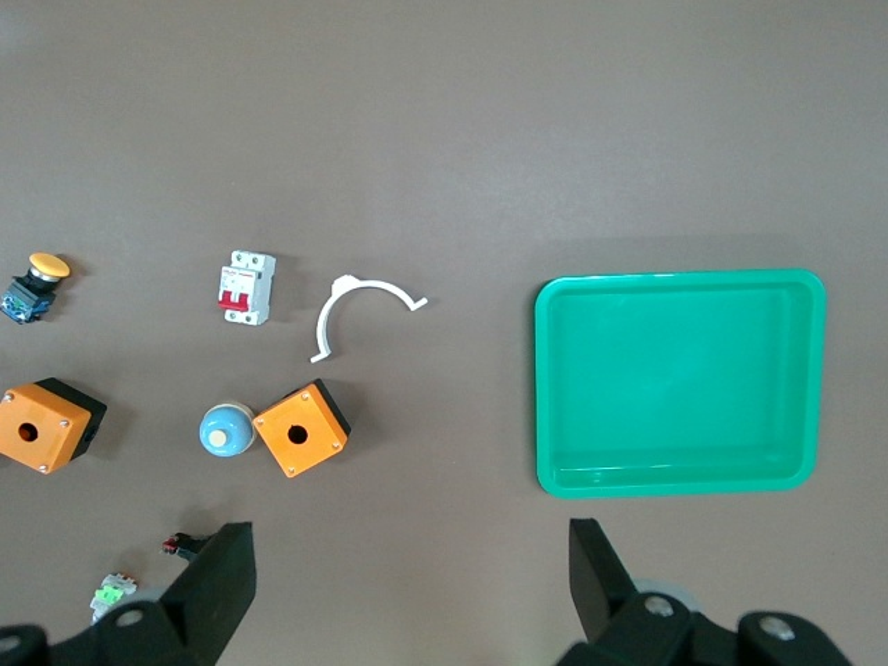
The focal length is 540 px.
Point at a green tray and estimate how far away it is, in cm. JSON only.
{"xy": [680, 378], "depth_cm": 64.5}
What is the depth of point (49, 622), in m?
0.690
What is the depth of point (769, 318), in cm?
63.5
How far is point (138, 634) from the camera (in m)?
0.098
